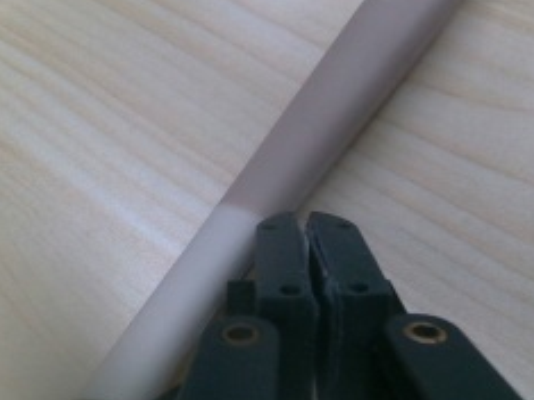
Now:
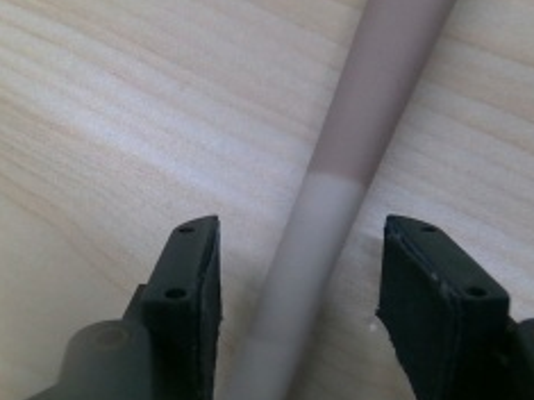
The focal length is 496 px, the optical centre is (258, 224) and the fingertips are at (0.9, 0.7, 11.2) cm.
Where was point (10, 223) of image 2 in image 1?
out of view
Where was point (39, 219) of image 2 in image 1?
out of view
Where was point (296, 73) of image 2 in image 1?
[241, 132]
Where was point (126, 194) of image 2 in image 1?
[49, 215]
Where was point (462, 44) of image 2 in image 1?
[400, 129]
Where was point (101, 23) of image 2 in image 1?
[75, 67]
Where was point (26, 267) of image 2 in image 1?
out of view
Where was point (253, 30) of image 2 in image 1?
[209, 91]
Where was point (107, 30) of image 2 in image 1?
[79, 73]
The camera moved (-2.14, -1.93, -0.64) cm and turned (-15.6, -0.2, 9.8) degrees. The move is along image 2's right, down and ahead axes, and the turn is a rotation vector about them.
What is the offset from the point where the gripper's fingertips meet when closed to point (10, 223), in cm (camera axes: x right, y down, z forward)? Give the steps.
In image 1: out of view, so can't triangulate
Depth by eye ~ 13.3 cm
Right of the camera = (x - centre x) * depth / focal length = (10 - 258) * 13.3 / 496 = -6.7 cm
Down from the camera = (y - centre y) * depth / focal length = (223 - 224) * 13.3 / 496 = 0.0 cm
From the fingertips = (right, down, depth) - fingertips = (-6.7, 0.0, 13.3) - (0.9, 0.7, 11.2) = (-7.6, -0.7, 2.1) cm
Would the fingertips close on that exact spot? no
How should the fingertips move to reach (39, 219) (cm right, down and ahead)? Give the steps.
In image 1: out of view, so can't triangulate
Depth by eye ~ 13.2 cm
Right of the camera = (x - centre x) * depth / focal length = (39 - 258) * 13.2 / 496 = -5.8 cm
Down from the camera = (y - centre y) * depth / focal length = (219 - 224) * 13.2 / 496 = -0.1 cm
From the fingertips = (right, down, depth) - fingertips = (-5.8, -0.1, 13.2) - (0.9, 0.7, 11.2) = (-6.7, -0.8, 2.0) cm
Would the fingertips close on that exact spot? no
